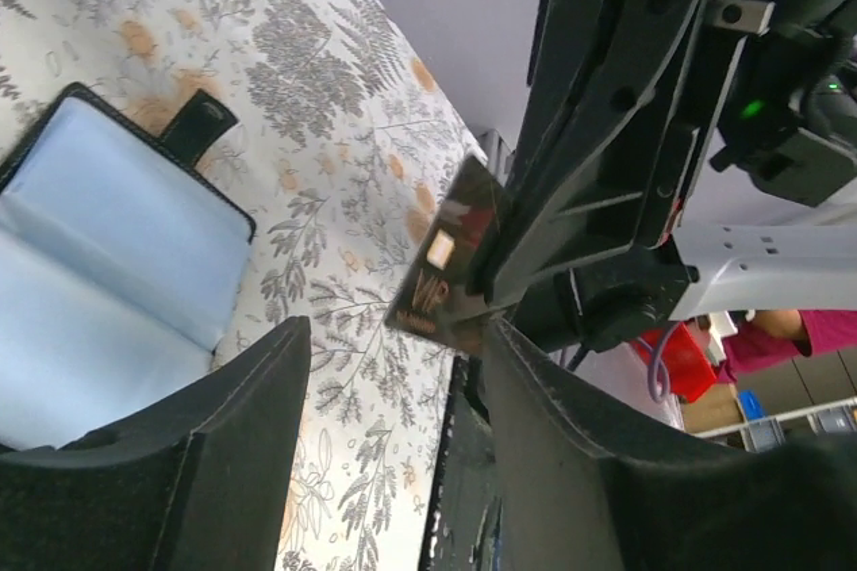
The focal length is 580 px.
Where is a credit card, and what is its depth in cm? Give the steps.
Pixel: (437, 310)
Edge pixels: (430, 340), (499, 183)
Apparent span = √((499 − 430)² + (340 − 183)²) = 171 px
True span ≈ 5.3 cm
Depth = focal length × true span / apparent span = 580 × 5.3 / 171 = 18.0 cm
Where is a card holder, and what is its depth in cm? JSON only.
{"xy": [50, 321], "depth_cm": 19.2}
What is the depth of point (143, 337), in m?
0.217
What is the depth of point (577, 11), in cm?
20.2
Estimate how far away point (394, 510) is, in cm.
30.4
